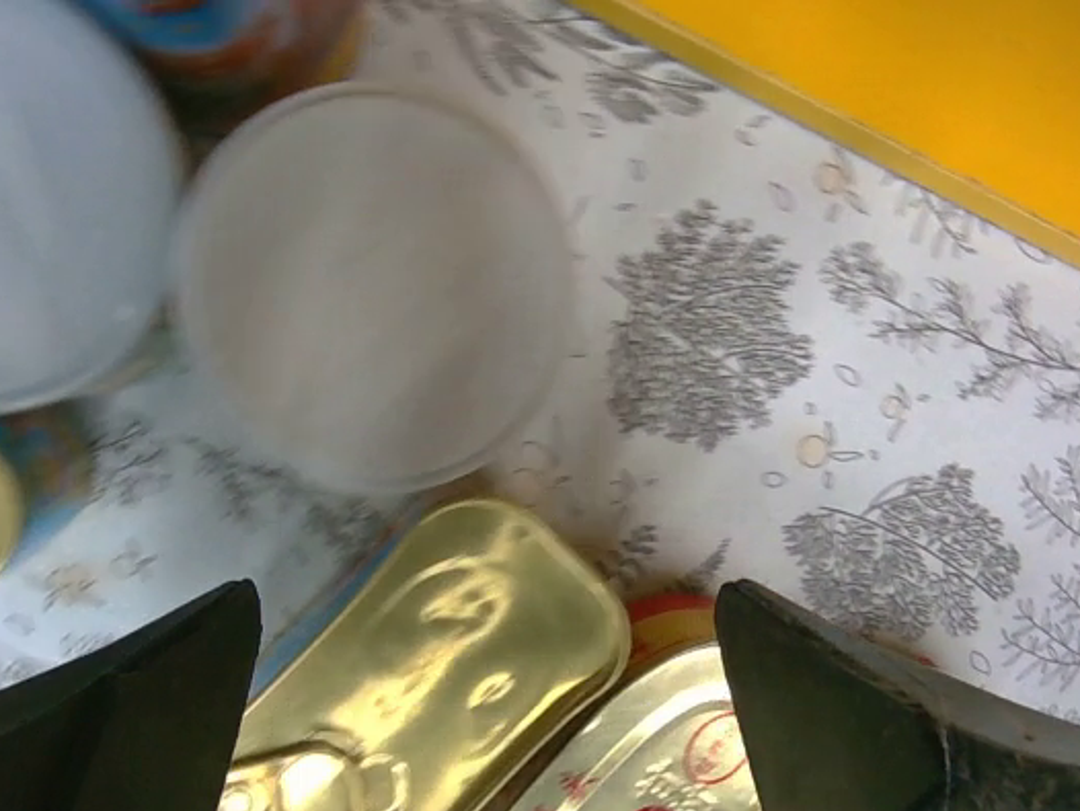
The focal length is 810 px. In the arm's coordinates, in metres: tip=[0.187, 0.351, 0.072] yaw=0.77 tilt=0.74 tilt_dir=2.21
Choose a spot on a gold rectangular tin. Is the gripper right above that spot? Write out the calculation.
Gold rectangular tin: pixel (483, 635)
Going straight down, the gripper lands at: (480, 576)
Offset right in the picture ≈ 0.000 m
Offset up in the picture ≈ -0.013 m
Picture right, in the arm's axes = (cos(yaw), sin(yaw)) = (cos(0.77), sin(0.77)) = (0.718, 0.696)
Picture up, in the arm's axes = (-sin(yaw), cos(yaw)) = (-0.696, 0.718)
Move = offset right * picture right + offset up * picture up = 0.000 * (0.718, 0.696) + (-0.013) * (-0.696, 0.718) = (0.009, -0.009) m
New position = tip + move = (0.187, 0.351) + (0.009, -0.009) = (0.196, 0.342) m
Distance to move = sqrt(0.009^2 + (-0.009)^2) = 0.013 m
Lined up (within 0.02 m)? 0.013 < 0.02, so yes
